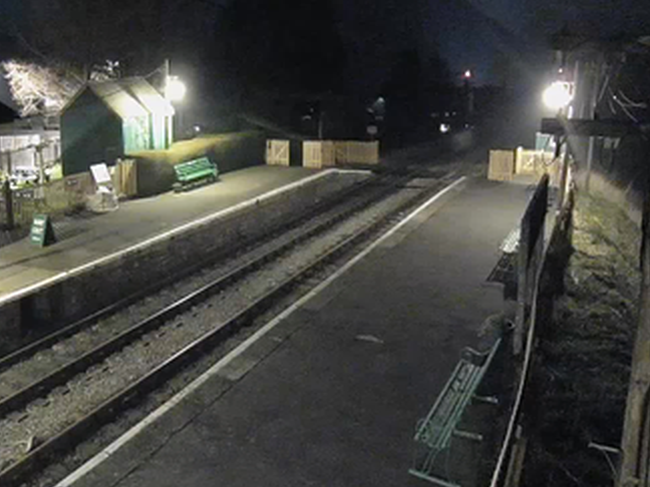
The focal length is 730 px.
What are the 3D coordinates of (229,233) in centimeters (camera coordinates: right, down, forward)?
(-282, -30, 2129)

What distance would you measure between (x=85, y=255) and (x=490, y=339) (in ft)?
28.9

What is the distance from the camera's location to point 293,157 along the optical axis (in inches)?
1377

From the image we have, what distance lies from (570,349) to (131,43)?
115ft

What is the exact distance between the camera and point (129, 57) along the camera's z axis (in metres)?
41.5

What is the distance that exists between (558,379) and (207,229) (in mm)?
10678

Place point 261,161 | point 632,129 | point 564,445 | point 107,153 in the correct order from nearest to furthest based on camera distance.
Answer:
point 632,129 < point 564,445 < point 107,153 < point 261,161

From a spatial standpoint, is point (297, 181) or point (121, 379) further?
point (297, 181)

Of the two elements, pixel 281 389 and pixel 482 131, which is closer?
pixel 281 389

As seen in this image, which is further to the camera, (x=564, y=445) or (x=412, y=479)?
(x=564, y=445)

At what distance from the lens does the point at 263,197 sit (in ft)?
79.7

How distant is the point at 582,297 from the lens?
16.4 meters

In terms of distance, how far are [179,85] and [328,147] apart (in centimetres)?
838

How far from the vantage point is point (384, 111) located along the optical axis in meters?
59.0

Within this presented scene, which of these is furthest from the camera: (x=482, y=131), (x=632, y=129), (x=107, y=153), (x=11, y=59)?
(x=482, y=131)

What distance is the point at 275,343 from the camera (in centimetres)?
1213

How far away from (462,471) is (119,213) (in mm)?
15064

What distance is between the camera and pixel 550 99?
25181 mm

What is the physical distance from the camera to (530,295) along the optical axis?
37.7 feet

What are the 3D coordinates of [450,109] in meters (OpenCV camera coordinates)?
(10.55, -11.58, 65.32)

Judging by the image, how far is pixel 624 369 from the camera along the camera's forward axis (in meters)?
12.8

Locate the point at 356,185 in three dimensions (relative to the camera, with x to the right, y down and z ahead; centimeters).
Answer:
(119, -237, 3023)

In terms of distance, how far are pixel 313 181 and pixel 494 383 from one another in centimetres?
1833
